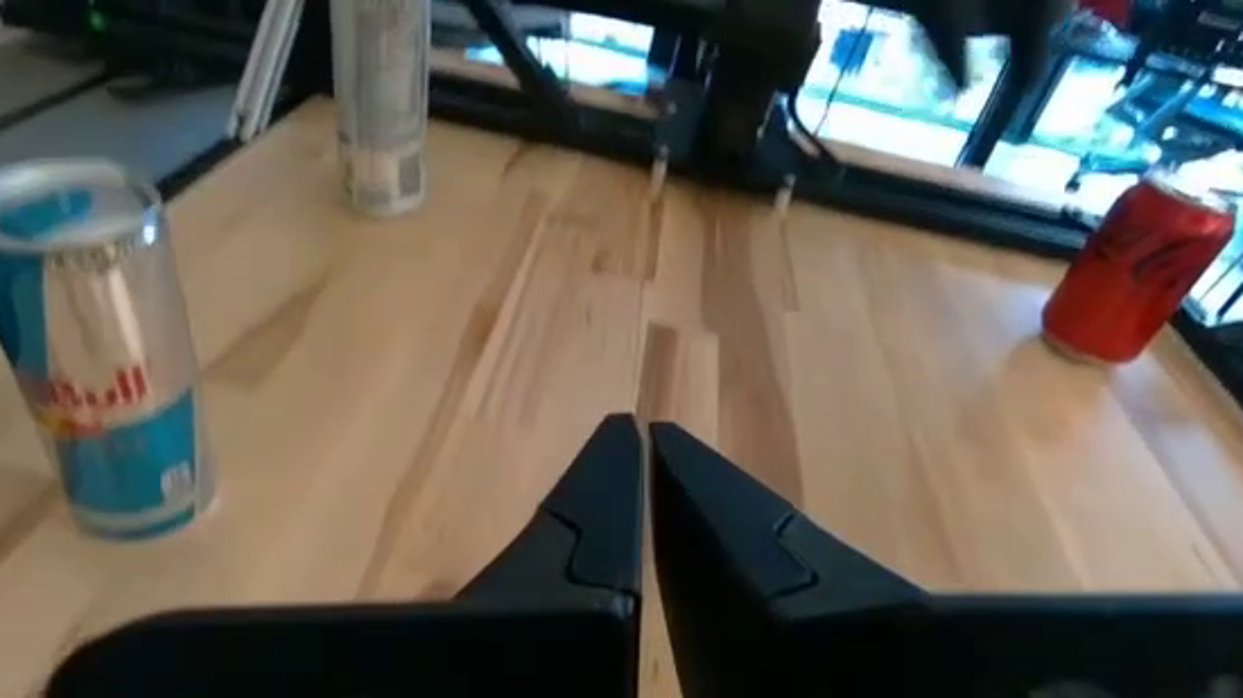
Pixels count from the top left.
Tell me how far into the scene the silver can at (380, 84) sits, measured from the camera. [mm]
437 mm

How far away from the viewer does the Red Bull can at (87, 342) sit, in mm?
222 mm

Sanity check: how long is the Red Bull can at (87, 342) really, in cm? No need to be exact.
14 cm

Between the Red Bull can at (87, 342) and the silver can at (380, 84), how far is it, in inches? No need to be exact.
10 in

